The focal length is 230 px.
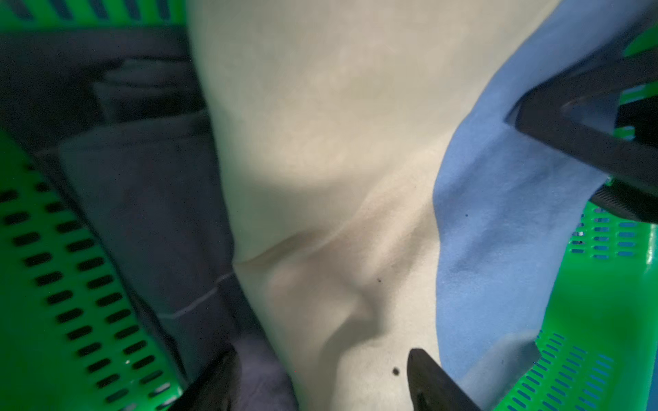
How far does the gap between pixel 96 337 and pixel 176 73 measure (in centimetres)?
8.6

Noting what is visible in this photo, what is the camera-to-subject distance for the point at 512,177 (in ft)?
0.333

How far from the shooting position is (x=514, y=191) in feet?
0.339

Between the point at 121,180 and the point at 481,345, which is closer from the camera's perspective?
the point at 121,180

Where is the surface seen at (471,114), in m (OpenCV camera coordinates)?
(0.052, -0.033, 0.083)

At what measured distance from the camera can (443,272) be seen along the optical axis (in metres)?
0.107

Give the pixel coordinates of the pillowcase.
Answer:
[320, 160]

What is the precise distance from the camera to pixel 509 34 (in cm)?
6.5

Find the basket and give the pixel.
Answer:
(53,284)

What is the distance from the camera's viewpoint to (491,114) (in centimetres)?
8.6

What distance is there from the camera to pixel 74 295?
2.94 inches

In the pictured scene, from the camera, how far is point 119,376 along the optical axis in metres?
0.082

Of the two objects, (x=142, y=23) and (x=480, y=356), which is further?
(x=480, y=356)

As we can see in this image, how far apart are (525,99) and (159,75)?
12.2 centimetres

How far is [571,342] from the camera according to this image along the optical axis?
173 mm

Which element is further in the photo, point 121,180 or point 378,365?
point 378,365

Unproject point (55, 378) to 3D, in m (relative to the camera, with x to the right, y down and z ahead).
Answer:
(-0.088, 0.051, 0.074)

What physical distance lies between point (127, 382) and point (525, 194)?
0.582 ft
